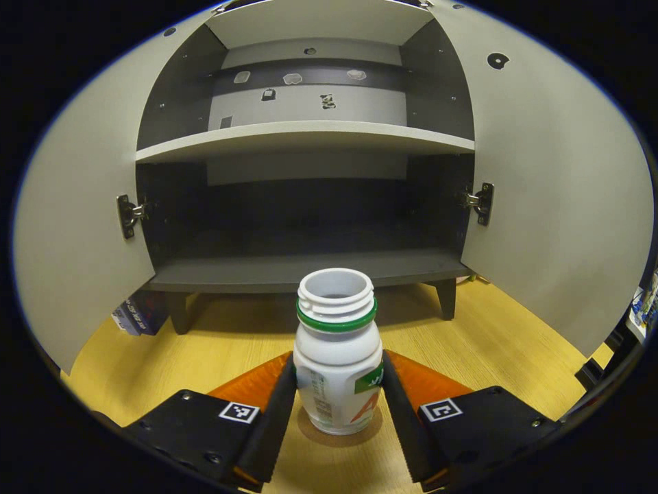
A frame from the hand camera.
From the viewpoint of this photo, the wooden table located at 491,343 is 10.1 in away.
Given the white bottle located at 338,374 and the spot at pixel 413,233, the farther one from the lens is the spot at pixel 413,233.
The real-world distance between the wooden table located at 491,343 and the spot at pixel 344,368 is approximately 12.9 in.
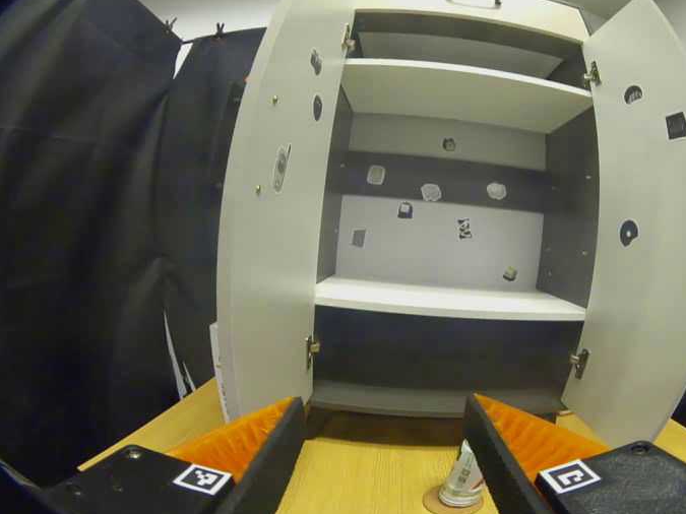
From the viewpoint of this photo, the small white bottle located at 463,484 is 12.7 in away.
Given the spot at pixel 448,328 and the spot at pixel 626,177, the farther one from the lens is the spot at pixel 448,328.
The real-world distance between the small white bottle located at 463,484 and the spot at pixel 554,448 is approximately 15.1 in.
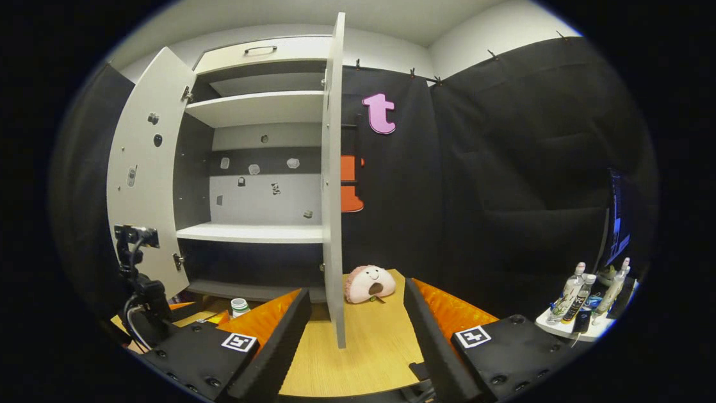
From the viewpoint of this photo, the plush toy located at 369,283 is 29.1 in away.
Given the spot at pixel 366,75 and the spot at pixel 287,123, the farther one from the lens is the spot at pixel 366,75.
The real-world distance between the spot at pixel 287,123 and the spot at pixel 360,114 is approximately 17.3 in.
